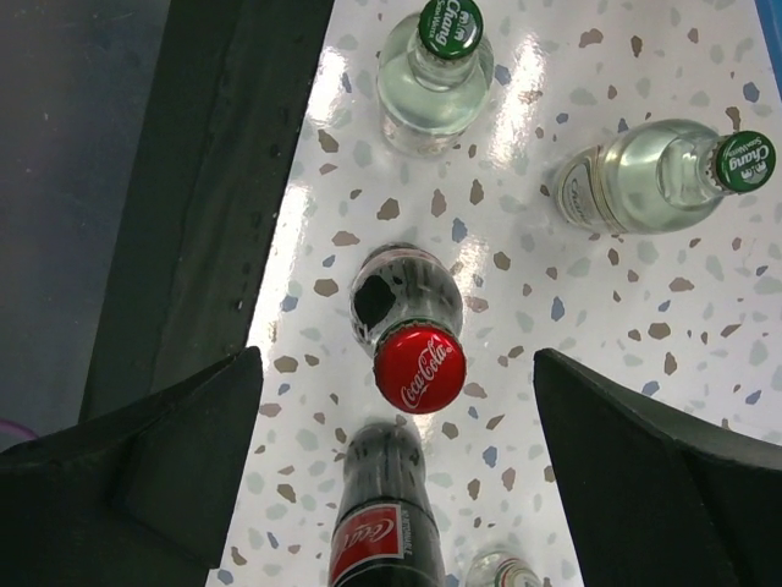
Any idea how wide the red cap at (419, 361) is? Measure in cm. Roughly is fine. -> 3cm.
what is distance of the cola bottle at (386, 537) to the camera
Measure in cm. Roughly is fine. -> 24cm.
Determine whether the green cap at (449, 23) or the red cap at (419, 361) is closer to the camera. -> The red cap.
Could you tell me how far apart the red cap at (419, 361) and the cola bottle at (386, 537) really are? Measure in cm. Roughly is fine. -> 15cm.
